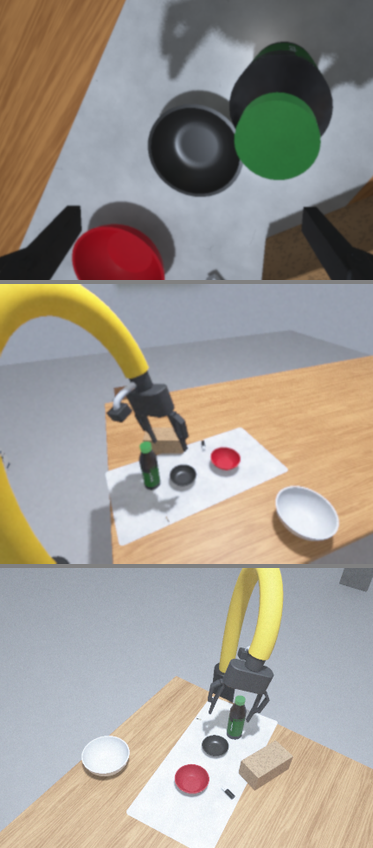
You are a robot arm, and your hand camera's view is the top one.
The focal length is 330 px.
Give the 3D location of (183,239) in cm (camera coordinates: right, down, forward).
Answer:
(-0.2, 9.8, 33.6)

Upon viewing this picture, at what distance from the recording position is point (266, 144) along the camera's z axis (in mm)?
117

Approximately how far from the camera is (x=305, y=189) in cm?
28.1

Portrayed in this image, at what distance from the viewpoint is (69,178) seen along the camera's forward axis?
0.350 meters

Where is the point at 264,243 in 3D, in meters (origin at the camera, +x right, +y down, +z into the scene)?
(0.073, 0.096, 0.311)

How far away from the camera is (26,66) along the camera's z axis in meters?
0.319

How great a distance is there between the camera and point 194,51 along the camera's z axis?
267mm

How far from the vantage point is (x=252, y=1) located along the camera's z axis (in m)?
0.241

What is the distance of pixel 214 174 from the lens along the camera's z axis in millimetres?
292

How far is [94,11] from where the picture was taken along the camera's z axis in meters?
0.281

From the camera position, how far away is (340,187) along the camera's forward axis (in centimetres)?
27.1
